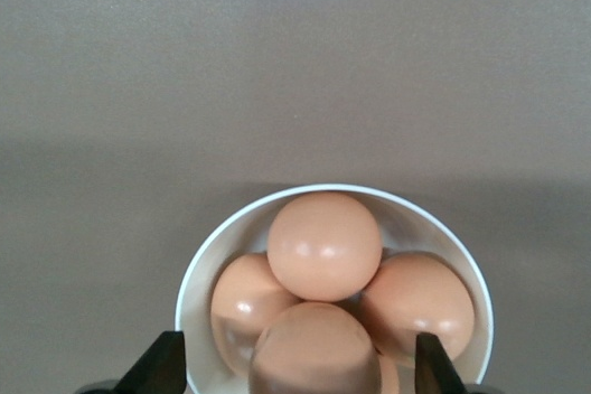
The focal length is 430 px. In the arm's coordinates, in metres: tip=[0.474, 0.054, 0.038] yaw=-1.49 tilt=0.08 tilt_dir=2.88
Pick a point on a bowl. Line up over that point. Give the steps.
Bowl: at (202, 289)
Spot straight below the gripper: (304, 346)
Offset right in the picture ≈ -0.042 m
Offset up in the picture ≈ 0.017 m
Picture right, in the arm's axes = (cos(yaw), sin(yaw)) = (cos(-1.49), sin(-1.49)) = (0.081, -0.997)
Picture up, in the arm's axes = (-sin(yaw), cos(yaw)) = (0.997, 0.081)
Move = offset right × picture right + offset up × picture up = -0.042 × (0.081, -0.997) + 0.017 × (0.997, 0.081) = (0.014, 0.043) m
Target = tip + move = (0.474, 0.054) + (0.014, 0.043) = (0.488, 0.097) m
Distance to move = √(0.014² + 0.043²) = 0.045 m
Lined up before the move (within 0.02 m)? 0.045 ≥ 0.02, so no
